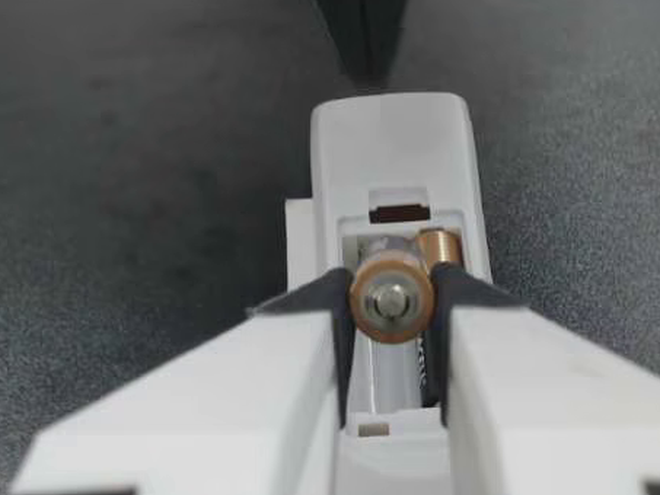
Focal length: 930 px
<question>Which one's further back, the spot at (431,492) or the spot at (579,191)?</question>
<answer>the spot at (579,191)</answer>
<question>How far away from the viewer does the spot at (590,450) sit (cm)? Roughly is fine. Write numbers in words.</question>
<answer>six centimetres</answer>
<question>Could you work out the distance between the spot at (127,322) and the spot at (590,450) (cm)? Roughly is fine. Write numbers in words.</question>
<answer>twenty centimetres</answer>
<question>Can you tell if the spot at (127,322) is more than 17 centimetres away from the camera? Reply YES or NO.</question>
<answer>YES</answer>
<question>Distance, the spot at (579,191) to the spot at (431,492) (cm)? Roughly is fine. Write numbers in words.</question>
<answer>eleven centimetres</answer>
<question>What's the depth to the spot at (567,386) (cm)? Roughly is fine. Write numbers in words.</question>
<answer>eight centimetres</answer>
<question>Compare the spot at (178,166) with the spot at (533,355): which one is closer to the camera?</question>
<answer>the spot at (533,355)</answer>
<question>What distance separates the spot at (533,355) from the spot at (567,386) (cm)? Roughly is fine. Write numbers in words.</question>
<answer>one centimetre</answer>
